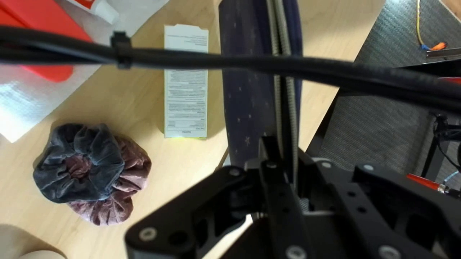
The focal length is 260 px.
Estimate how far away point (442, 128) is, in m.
1.50
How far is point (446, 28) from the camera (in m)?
1.49
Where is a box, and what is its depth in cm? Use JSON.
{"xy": [186, 100], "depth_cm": 32.0}
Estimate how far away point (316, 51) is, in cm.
39.9
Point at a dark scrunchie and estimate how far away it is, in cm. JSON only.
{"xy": [104, 173], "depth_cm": 30.1}
